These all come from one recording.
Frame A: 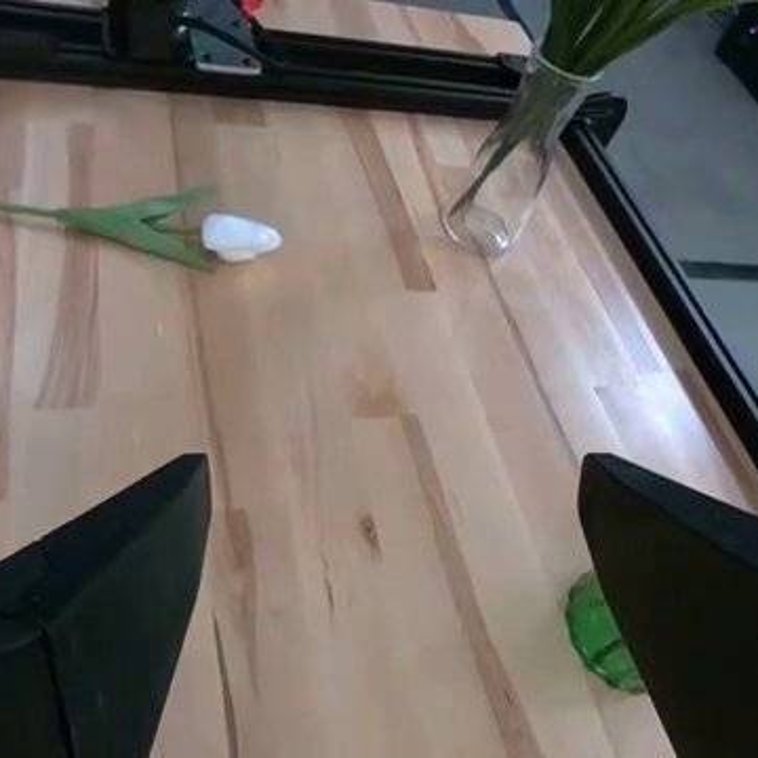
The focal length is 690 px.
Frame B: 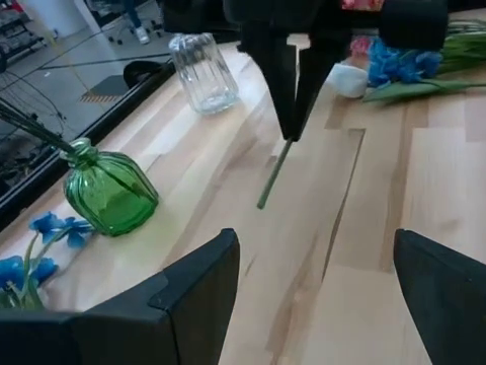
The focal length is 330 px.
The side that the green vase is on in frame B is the left.
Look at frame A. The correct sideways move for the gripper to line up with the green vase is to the right.
